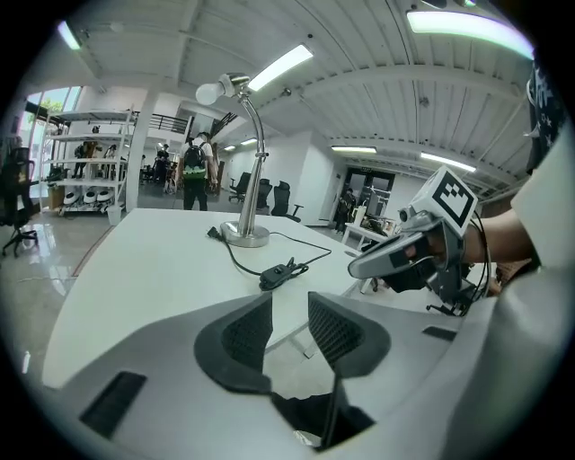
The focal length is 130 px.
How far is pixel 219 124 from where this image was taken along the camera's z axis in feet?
12.51

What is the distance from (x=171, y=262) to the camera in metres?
0.20

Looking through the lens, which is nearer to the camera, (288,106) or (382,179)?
(288,106)

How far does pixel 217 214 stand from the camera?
0.57 meters

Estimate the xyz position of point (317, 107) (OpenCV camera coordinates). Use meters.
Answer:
(0.614, -2.564, 2.264)

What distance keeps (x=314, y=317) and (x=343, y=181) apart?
5.52m

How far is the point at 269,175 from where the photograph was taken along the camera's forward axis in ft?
13.66

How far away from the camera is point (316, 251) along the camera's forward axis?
0.45 metres

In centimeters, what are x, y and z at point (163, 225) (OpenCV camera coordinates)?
(-37.0, -1.0, 31.5)

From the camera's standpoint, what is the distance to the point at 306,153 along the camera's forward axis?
3318 millimetres

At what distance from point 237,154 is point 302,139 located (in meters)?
2.65

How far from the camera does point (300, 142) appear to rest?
3414mm

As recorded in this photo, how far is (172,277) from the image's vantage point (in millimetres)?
170

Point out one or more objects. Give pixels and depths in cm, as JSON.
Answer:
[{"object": "silver gooseneck desk lamp", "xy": [249, 210], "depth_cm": 37.6}]

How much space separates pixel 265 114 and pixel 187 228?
3599 mm

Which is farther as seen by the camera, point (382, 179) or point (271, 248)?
point (382, 179)

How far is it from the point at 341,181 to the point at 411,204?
5264 millimetres

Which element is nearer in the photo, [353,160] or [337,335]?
[337,335]
